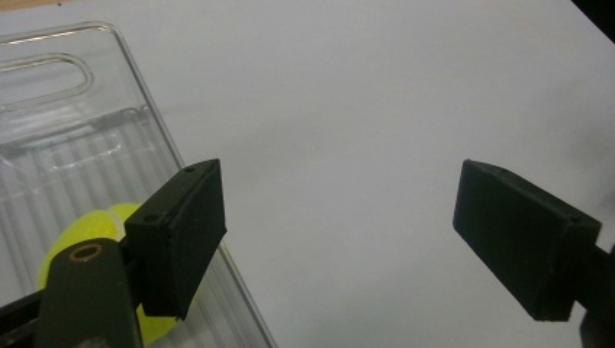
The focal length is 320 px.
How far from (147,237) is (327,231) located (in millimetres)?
171

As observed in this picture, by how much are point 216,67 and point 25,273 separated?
0.609 feet

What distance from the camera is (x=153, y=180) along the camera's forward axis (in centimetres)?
21.2

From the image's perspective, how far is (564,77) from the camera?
1.214ft

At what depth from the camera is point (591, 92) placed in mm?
371

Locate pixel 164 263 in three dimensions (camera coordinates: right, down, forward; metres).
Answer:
(-0.031, 0.019, 0.068)

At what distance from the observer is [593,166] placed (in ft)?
1.065

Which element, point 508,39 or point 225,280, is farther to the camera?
point 508,39

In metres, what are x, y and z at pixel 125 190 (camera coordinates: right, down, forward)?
(-0.119, 0.011, 0.205)

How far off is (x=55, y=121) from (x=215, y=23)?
0.146 meters

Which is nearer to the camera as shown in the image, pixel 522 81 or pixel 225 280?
pixel 225 280

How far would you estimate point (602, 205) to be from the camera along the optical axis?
12.08 inches

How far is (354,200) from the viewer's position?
0.243 meters

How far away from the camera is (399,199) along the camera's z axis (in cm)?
25.3

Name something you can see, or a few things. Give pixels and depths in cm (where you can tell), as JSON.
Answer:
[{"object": "yellow-green ball", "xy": [89, 226], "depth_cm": 14.8}, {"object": "clear ribbed tray", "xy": [65, 145]}]

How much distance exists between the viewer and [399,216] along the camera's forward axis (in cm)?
24.7

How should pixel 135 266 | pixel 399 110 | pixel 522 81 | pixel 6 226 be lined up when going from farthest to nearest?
pixel 522 81, pixel 399 110, pixel 6 226, pixel 135 266
